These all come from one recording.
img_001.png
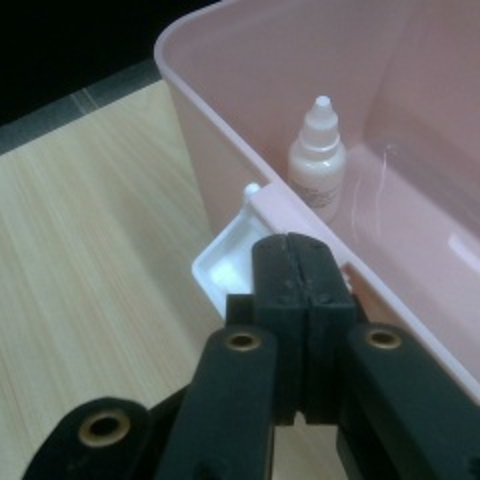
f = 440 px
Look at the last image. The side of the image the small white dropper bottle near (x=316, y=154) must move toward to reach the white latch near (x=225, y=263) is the left.
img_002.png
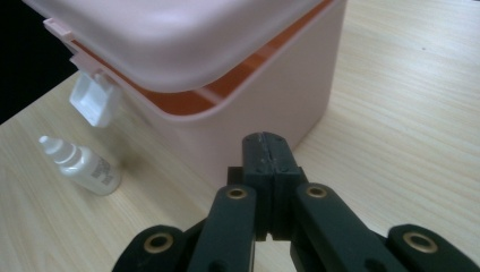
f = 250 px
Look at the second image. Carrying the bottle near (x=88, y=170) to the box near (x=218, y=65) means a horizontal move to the right in the frame.
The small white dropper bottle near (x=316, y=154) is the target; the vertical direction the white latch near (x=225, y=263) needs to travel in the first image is up.
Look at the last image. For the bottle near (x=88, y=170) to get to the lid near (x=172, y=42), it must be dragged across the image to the right.
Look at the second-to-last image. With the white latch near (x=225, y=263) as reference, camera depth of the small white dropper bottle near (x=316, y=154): farther.
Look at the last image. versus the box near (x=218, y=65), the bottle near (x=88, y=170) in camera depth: farther
